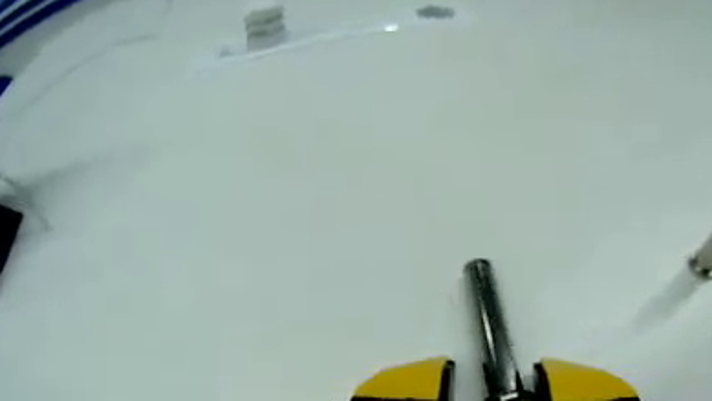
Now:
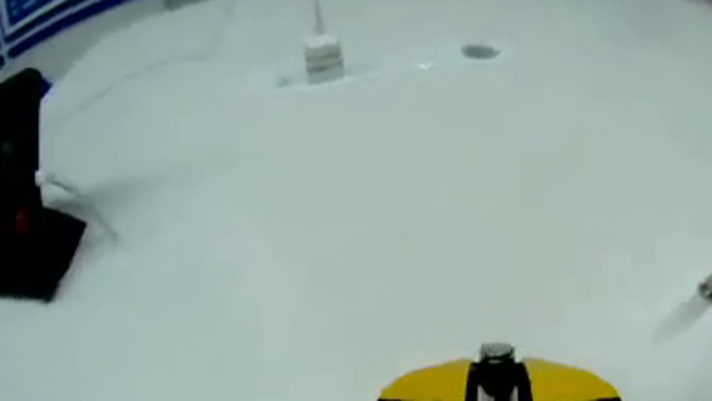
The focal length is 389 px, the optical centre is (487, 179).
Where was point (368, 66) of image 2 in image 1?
[314, 31]
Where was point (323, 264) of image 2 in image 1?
[239, 244]
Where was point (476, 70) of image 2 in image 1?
[430, 29]
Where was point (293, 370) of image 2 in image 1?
[201, 370]
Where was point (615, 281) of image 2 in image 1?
[586, 256]
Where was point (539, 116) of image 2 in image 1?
[497, 73]
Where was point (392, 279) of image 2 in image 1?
[314, 259]
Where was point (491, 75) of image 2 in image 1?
[446, 34]
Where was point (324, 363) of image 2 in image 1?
[234, 362]
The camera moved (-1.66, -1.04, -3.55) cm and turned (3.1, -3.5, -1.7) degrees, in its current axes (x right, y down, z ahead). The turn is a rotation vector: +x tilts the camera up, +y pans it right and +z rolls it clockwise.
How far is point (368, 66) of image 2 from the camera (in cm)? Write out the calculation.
In image 1: (314, 31)
Lens distortion: too large to triangulate
Estimated depth: about 36.8 cm
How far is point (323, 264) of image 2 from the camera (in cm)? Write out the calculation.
In image 1: (239, 244)
Lens distortion: too large to triangulate
Estimated depth: about 18.5 cm
